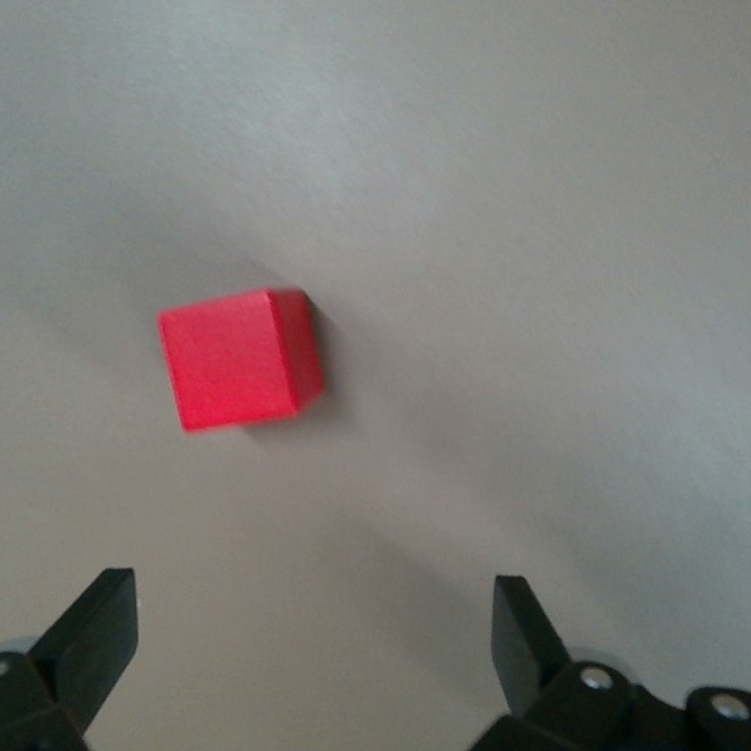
<question>How far are the pincers' tips from the red block located at <240, 352>, in centimetres? No need to be exact. Write numbers in words.</question>
<answer>eleven centimetres</answer>
